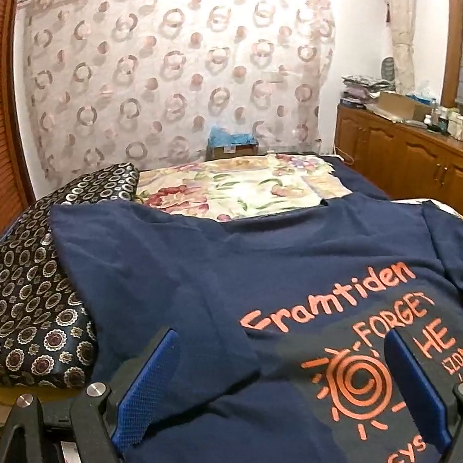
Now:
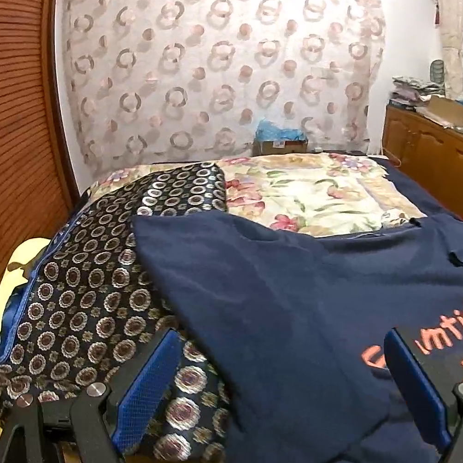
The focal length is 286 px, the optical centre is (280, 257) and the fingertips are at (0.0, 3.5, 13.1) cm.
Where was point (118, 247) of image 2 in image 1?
[43, 233]
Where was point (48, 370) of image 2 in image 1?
out of view
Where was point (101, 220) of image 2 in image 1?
[35, 216]
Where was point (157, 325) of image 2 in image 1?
[57, 286]
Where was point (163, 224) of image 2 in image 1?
[72, 210]
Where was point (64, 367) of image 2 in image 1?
out of view
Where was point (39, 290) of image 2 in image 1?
out of view
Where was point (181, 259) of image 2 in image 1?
[81, 236]
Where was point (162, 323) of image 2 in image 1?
[60, 284]
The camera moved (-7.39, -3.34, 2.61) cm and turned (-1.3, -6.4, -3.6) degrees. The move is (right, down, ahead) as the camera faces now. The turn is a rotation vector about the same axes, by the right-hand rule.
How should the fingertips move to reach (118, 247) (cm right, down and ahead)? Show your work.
In image 1: (43, 233)
Lens distortion: too large to triangulate
Depth ≈ 20.0 cm
Right of the camera ≈ -12.8 cm
Down from the camera ≈ -0.8 cm
Offset = (right, down, depth) - fingertips = (-12.8, -0.8, 20.0) - (0.0, 3.5, 13.1) = (-12.8, -4.3, 6.9) cm
Between the fingers? no
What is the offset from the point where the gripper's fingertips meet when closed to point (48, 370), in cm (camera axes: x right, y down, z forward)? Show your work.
In image 1: out of view, so can't triangulate
Depth ≈ 12.3 cm
Right of the camera ≈ -14.5 cm
Down from the camera ≈ 7.0 cm
Offset = (right, down, depth) - fingertips = (-14.5, 7.0, 12.3) - (0.0, 3.5, 13.1) = (-14.5, 3.5, -0.8) cm
Between the fingers? no
